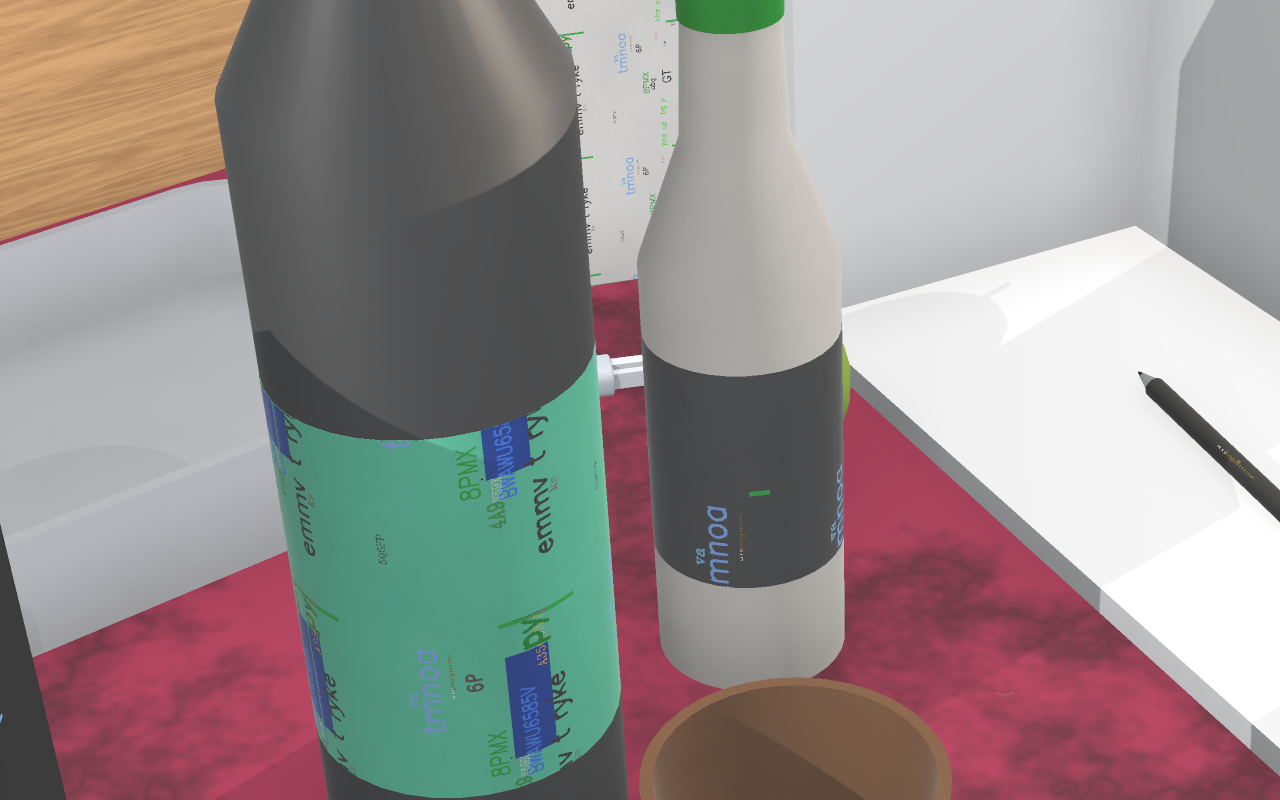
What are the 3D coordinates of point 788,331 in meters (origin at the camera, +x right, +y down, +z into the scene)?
(0.042, -0.020, 0.656)

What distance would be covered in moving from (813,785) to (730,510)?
0.146m

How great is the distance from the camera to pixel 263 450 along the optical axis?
2.547 ft

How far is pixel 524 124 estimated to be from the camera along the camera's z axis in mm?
536

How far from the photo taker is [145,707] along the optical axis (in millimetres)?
729

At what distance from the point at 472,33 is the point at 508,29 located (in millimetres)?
11

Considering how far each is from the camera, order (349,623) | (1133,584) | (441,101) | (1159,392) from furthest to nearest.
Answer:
(1159,392) > (1133,584) > (349,623) > (441,101)

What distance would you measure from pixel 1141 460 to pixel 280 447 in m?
0.342

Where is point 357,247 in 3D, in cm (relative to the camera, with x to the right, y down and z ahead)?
(-6.6, -3.6, 53.7)

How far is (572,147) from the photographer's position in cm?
56.0

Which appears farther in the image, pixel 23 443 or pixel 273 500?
pixel 23 443

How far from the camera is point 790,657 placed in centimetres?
71.5

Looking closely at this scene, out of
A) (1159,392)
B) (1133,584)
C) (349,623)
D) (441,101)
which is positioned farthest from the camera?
(1159,392)

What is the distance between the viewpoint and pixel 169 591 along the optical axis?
77.7cm

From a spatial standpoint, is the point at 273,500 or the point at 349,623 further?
the point at 273,500

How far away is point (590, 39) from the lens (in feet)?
2.943

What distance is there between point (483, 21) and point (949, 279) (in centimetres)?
42.4

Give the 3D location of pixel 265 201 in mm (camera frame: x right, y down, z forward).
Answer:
(-89, -47, 543)

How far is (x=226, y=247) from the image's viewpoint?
96.7 centimetres

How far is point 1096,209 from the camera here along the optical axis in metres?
0.939

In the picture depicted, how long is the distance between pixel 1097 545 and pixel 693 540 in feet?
0.491

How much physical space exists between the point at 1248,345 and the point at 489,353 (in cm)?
40.7
